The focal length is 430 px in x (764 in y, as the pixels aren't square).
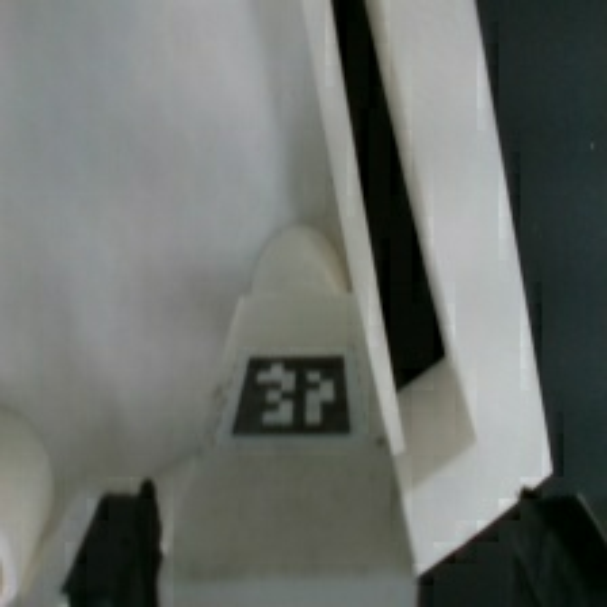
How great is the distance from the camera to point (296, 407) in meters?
0.08

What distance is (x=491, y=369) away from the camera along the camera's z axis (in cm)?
12.7

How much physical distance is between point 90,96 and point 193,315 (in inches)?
1.94

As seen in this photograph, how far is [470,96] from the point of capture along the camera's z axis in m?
0.11

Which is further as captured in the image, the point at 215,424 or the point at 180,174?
the point at 180,174

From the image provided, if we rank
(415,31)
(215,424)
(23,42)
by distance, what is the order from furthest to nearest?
1. (23,42)
2. (415,31)
3. (215,424)

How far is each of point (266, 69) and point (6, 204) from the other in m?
0.09

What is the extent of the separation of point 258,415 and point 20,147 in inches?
4.21

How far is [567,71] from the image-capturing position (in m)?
0.14

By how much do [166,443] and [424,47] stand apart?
0.12 meters

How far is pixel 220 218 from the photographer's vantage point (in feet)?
0.46

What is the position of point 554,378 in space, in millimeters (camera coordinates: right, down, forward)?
(94, 17, 164)

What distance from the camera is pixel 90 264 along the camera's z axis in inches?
5.61

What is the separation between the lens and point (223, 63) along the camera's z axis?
0.13m

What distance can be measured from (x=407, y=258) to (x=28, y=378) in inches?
5.34

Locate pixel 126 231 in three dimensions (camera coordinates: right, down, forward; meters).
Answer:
(-0.059, -0.012, 0.140)

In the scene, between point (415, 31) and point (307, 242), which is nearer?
point (415, 31)

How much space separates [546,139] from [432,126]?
5.8 centimetres

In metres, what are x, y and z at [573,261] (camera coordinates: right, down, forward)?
(0.095, -0.007, 0.153)

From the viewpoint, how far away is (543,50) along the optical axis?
13.5 centimetres

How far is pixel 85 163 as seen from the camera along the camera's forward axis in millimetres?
135

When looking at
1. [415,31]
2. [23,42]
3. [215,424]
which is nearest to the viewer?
[215,424]
